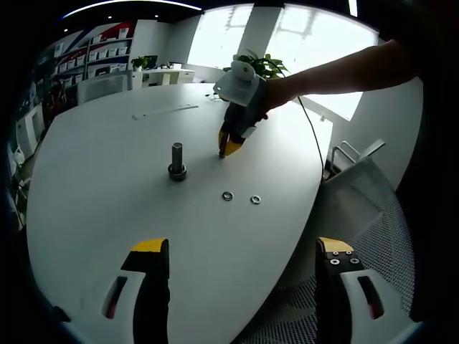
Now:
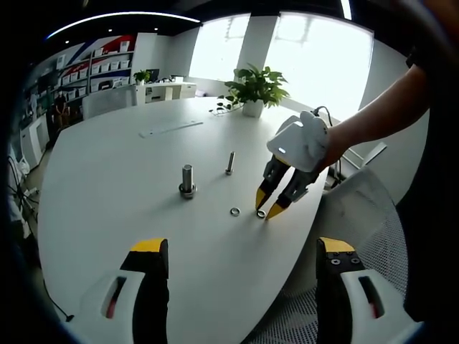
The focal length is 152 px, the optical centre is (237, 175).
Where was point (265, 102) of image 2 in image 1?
hidden
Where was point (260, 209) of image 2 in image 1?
[255, 194]
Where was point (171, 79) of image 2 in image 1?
[169, 66]
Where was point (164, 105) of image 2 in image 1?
[160, 89]
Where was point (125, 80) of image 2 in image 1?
[122, 67]
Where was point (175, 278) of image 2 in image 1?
hidden
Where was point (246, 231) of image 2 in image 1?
[239, 218]
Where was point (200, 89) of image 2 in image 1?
[198, 77]
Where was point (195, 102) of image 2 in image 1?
[192, 86]
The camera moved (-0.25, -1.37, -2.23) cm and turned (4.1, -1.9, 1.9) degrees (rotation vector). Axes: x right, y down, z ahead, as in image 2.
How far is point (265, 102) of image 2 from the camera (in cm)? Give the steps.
Match in image 1: hidden, so can't triangulate
Estimated depth ≈ 87.0 cm
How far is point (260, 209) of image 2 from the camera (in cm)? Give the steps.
Match in image 1: (255, 194)
Lens distortion: small
Corrected for the turn = (255, 194) rotated by (-4.1, 1.9, -1.9) degrees = (261, 205)
Parallax in y = 205 - 209 = -4 px, too small to triangulate
Estimated depth ≈ 30.5 cm
